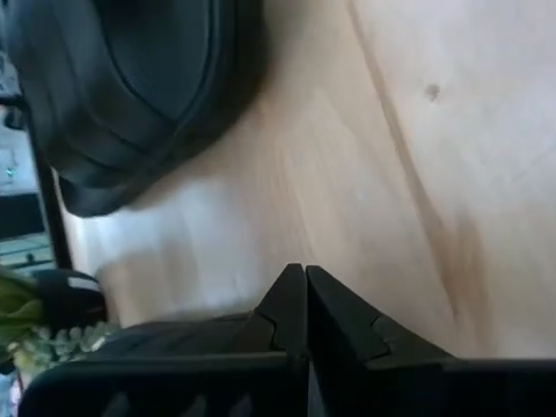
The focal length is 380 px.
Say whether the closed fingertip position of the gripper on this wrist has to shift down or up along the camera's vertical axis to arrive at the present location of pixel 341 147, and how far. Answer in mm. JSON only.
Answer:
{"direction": "up", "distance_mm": 38}

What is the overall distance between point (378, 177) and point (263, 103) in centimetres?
5.5

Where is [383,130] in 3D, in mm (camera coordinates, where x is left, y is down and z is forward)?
(-28, -21, 100)

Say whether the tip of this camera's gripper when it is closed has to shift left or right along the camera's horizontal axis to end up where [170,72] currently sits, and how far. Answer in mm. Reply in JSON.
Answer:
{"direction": "left", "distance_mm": 44}

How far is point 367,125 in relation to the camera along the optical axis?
104 millimetres

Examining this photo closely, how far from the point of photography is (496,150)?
8.2cm

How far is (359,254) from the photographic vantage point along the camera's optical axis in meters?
0.113

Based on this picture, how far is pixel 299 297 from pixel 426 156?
4.6 cm

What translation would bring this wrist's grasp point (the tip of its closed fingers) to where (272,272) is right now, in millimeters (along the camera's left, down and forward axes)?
(10, 5, 38)

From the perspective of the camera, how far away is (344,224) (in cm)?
11.5

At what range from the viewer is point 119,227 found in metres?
0.299

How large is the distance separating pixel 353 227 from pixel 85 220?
350 mm

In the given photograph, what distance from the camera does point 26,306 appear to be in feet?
1.083

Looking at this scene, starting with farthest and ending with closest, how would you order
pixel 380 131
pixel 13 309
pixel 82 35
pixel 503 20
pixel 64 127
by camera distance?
pixel 13 309 → pixel 64 127 → pixel 82 35 → pixel 380 131 → pixel 503 20

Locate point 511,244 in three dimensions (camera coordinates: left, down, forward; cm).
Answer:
(-5.0, 0.8, 8.1)

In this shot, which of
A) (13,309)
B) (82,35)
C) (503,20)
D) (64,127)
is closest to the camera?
(503,20)

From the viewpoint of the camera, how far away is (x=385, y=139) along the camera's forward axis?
10.0 centimetres

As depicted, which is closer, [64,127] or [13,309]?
[64,127]

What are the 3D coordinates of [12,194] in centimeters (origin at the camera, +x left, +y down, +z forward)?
(185.8, -10.1, 256.3)

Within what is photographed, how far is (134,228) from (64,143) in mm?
115

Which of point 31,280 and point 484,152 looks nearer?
point 484,152

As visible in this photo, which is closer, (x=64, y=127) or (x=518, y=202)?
(x=518, y=202)

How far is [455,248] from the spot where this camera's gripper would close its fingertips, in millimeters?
41

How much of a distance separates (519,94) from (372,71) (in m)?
0.036

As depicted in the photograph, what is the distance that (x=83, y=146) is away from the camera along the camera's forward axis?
0.160 metres

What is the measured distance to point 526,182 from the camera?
0.078 metres

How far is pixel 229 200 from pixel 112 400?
13.1 centimetres
